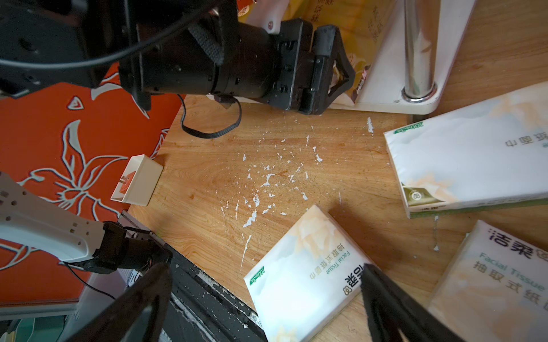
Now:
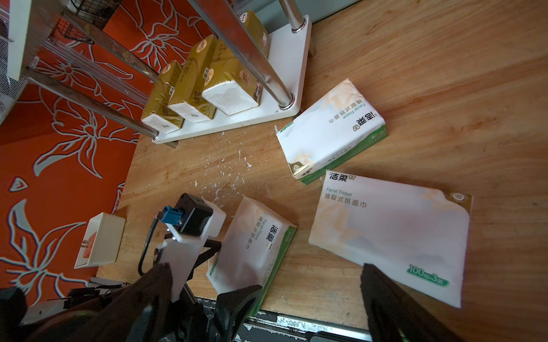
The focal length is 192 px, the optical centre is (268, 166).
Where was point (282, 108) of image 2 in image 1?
[408, 98]
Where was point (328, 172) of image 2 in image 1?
[485, 226]
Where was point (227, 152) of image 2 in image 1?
[291, 132]
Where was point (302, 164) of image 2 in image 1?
[430, 195]
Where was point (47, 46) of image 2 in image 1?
out of view
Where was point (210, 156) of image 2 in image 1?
[268, 130]
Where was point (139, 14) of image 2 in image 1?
out of view
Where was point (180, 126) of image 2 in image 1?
hidden
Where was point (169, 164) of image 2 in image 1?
[218, 125]
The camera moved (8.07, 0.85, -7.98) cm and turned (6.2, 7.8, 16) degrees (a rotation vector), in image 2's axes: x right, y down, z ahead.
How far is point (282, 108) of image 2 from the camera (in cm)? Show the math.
Match in image 1: (408, 98)
Lens distortion: small
Without the rotation = (408, 98) rotated by (-6.2, -7.8, -16) degrees = (349, 96)
Shift in x = 349 − 282 = 67 px
Pixels from centre = 349 − 268 = 81 px
Depth = (focal length × move right − pixels from centre × move ahead) ÷ shift = (192 × 8.07 − 81 × (-7.98)) ÷ 67 = (1549.44 − (-646.38)) ÷ 67 = 2195.82 ÷ 67 = 32.8 cm
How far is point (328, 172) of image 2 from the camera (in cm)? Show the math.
Match in image 1: (485, 226)
Lens distortion: small
Without the rotation = (485, 226) rotated by (-6.2, -7.8, -16) degrees = (446, 187)
Shift in x = 446 − 328 = 118 px
Pixels from centre = 446 − 268 = 178 px
Depth = (focal length × move right − pixels from centre × move ahead) ÷ shift = (192 × 8.07 − 178 × (-7.98)) ÷ 118 = (1549.44 − (-1420.44)) ÷ 118 = 2969.88 ÷ 118 = 25.2 cm
